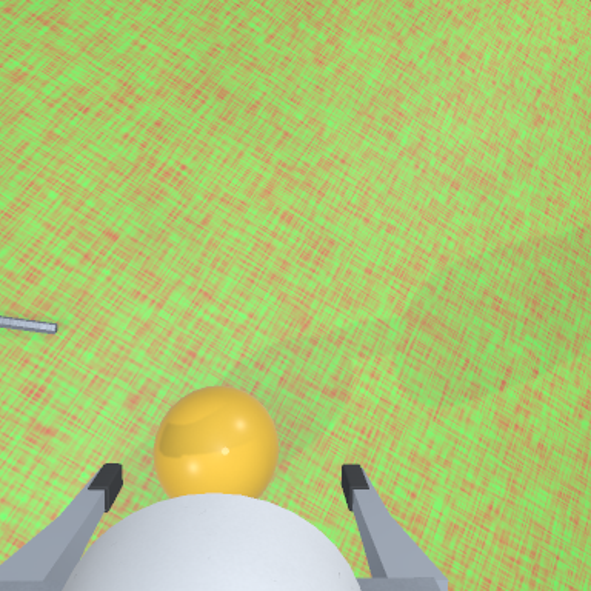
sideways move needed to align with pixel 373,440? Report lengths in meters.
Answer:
0.073 m to the right
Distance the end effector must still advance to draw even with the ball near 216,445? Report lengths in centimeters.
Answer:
1.3 cm
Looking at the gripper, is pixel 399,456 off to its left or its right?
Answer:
right
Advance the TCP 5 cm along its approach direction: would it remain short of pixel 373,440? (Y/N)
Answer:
Y
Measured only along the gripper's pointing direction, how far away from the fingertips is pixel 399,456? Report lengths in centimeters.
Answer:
8.0 cm
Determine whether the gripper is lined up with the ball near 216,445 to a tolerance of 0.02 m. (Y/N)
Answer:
Y
